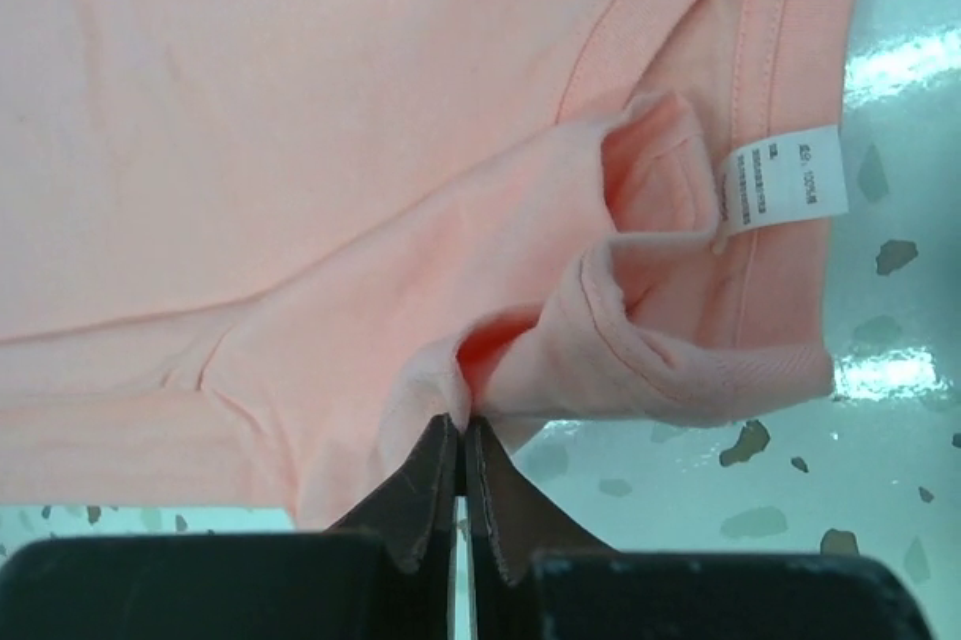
Is nudging the collar to the right in the camera frame the way to close the gap between it and the gripper?

no

Where would you grab the collar, its left or right side, to pull it in toward the middle of the image?

left

